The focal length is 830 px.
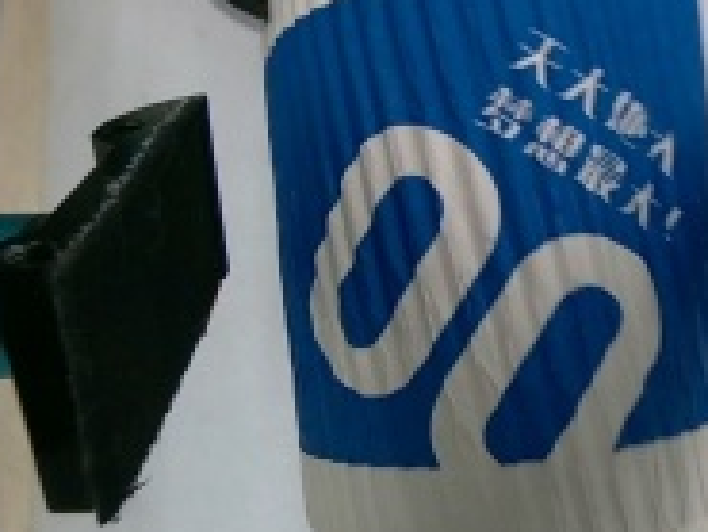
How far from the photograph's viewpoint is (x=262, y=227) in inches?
9.64

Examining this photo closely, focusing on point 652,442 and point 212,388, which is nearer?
point 652,442

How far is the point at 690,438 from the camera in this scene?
0.302 ft

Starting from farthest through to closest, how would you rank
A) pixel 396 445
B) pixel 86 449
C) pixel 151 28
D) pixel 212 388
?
pixel 151 28
pixel 212 388
pixel 396 445
pixel 86 449

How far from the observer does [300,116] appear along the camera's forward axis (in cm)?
10.8

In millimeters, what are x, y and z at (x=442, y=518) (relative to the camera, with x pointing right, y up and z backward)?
(11, -30, -100)

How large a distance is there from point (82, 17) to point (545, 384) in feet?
0.717

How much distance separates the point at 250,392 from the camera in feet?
0.754

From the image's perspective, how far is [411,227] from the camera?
9.8 centimetres

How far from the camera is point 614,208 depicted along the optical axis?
8.9cm

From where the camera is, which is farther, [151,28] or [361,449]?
[151,28]

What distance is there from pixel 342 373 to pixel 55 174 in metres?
0.166

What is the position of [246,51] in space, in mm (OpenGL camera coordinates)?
(-33, 68, -263)

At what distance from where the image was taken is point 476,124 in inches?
3.78

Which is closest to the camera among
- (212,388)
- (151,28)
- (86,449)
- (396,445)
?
(86,449)

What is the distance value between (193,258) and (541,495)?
4.7cm

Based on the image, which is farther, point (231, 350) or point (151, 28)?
point (151, 28)

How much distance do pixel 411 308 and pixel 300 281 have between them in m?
0.017

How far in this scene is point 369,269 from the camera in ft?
0.335

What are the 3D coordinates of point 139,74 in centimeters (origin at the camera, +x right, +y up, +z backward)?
(-6.5, 5.9, -25.7)

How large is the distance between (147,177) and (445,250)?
3.3 centimetres

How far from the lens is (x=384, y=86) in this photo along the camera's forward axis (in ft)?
0.329
